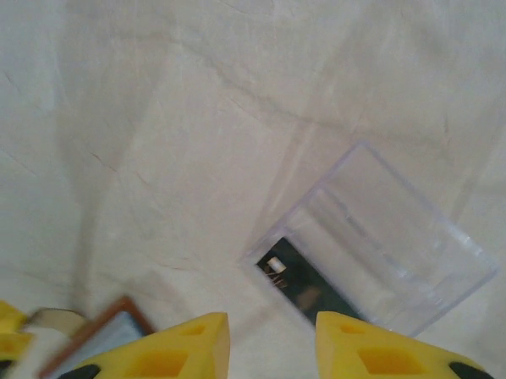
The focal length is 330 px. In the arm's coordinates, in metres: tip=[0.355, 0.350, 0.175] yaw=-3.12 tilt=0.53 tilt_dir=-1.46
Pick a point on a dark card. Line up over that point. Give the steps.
Dark card: at (300, 288)
Spot straight below the gripper: (281, 267)
Offset right in the image ≈ 0.014 m
Offset up in the image ≈ -0.015 m
Image right, in the arm's axes = (cos(yaw), sin(yaw)) = (cos(-3.12), sin(-3.12)) = (-1.000, -0.022)
Image up, in the arm's axes = (-sin(yaw), cos(yaw)) = (0.022, -1.000)
Move = offset right * image right + offset up * image up = 0.014 * (-1.000, -0.022) + (-0.015) * (0.022, -1.000) = (-0.014, 0.015) m
Target = tip + move = (0.355, 0.350) + (-0.014, 0.015) = (0.341, 0.365) m
Distance to move = sqrt((-0.014)^2 + 0.015^2) = 0.021 m
Lined up already (within 0.02 m)? 0.021 >= 0.02, so no
